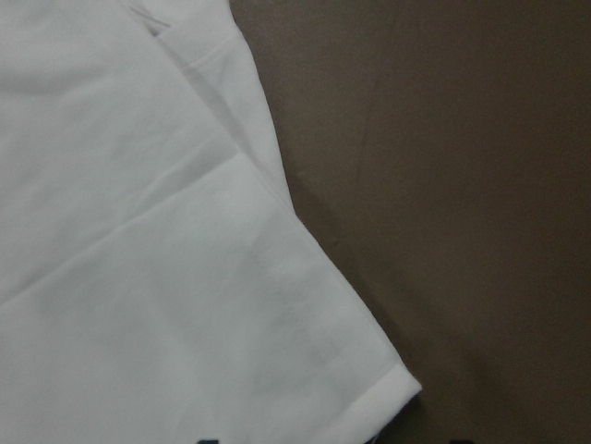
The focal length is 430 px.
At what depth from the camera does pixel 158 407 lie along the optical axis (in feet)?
0.559

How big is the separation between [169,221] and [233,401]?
0.080 m

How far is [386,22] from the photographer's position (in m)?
0.199

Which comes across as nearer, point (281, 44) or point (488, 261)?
point (488, 261)

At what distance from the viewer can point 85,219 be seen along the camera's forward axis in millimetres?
191

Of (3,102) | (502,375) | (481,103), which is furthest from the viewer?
(3,102)

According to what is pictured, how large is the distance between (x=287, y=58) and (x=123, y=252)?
0.116 metres

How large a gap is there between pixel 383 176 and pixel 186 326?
10.4 cm

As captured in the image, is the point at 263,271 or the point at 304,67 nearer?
the point at 263,271

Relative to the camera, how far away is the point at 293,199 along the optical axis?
0.186 m

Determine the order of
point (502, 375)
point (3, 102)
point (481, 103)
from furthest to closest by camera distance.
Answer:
point (3, 102)
point (481, 103)
point (502, 375)

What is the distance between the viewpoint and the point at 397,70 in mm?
193

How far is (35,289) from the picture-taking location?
0.186 meters

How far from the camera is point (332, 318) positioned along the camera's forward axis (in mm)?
171

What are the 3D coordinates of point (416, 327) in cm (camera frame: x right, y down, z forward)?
(4.7, 4.2, 16.9)

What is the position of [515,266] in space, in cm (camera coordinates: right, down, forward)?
(8.7, 1.8, 17.0)

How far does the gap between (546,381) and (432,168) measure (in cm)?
9.2

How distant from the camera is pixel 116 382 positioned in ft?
0.571

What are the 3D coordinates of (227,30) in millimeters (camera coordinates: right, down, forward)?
(-33, -91, 205)

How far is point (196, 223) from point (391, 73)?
110 mm

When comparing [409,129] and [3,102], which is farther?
[3,102]

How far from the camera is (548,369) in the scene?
6.32 inches

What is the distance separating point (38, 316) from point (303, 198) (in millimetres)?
125
